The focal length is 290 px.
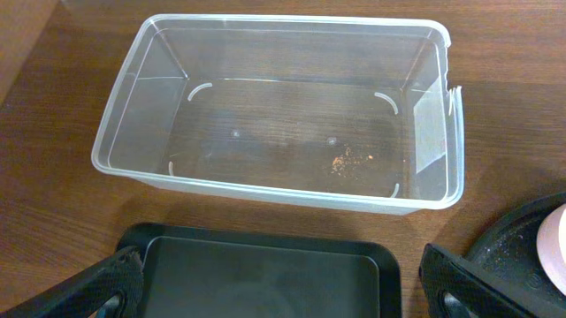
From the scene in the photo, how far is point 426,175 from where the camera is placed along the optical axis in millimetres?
271

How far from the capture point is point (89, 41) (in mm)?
448

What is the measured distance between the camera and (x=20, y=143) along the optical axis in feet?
1.26

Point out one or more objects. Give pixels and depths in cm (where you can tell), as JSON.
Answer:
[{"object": "shallow black tray", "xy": [257, 274], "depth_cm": 29.5}, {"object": "clear tub", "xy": [275, 106]}]

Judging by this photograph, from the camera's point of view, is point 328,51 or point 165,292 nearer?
point 165,292

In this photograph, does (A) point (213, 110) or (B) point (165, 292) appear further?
(A) point (213, 110)

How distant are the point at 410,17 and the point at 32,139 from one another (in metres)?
0.55

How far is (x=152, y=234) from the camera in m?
0.31

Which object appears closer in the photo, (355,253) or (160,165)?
(355,253)

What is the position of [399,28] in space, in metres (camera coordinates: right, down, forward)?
(0.114, -0.129, 0.281)

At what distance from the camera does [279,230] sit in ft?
1.02

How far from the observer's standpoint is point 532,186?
1.000 ft

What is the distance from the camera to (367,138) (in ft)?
1.12

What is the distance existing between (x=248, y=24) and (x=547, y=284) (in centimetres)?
38.7

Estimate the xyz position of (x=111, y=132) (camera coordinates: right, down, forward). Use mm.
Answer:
(-164, -26, 272)

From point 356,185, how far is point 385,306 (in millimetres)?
122

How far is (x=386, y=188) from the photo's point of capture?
1.041 feet

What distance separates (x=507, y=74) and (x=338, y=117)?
22.1 cm
